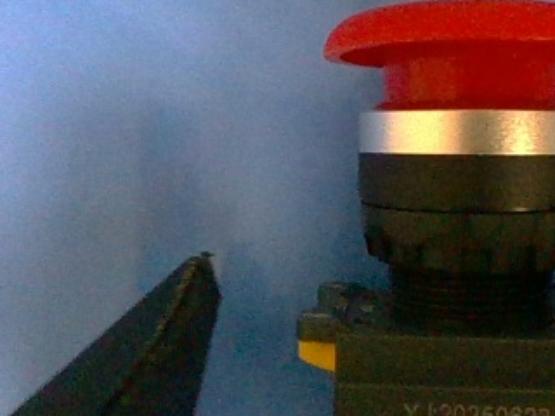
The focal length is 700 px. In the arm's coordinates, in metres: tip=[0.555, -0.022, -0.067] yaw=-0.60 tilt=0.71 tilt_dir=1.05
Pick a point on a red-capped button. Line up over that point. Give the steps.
Red-capped button: pixel (476, 210)
Spot straight below the gripper: (427, 262)
Gap right in the image ≈ 0.005 m
Gap up in the image ≈ 0.007 m
Image right, in the arm's axes = (cos(yaw), sin(yaw)) = (cos(-0.60), sin(-0.60)) = (0.825, -0.565)
Image up, in the arm's axes = (-sin(yaw), cos(yaw)) = (0.565, 0.825)
Move = gap right × image right + gap up × image up = 0.005 × (0.825, -0.565) + 0.007 × (0.565, 0.825) = (0.008, 0.003) m
Goal = tip + move = (0.555, -0.022) + (0.008, 0.003) = (0.563, -0.019) m
Length of the move = √(0.008² + 0.003²) = 0.009 m
Lined up to begin with (within 0.02 m)? 0.009 < 0.02, so yes
